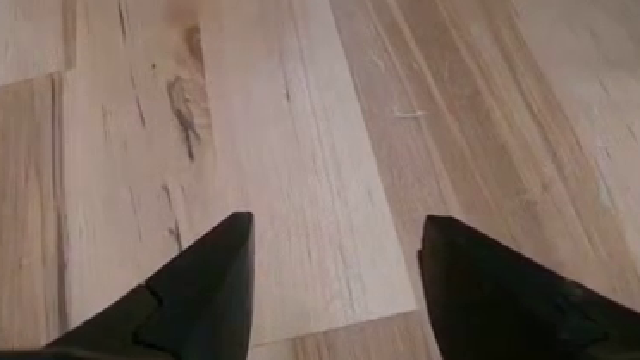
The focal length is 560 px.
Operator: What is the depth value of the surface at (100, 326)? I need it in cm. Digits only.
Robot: 6.5
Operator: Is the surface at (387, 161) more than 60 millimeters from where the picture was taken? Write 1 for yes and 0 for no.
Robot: 1
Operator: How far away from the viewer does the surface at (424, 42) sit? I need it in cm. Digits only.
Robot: 17.1
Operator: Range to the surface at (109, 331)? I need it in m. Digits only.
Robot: 0.063
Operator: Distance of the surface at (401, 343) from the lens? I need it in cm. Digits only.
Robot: 13.5
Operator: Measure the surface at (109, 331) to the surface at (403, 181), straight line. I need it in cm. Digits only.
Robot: 10.2
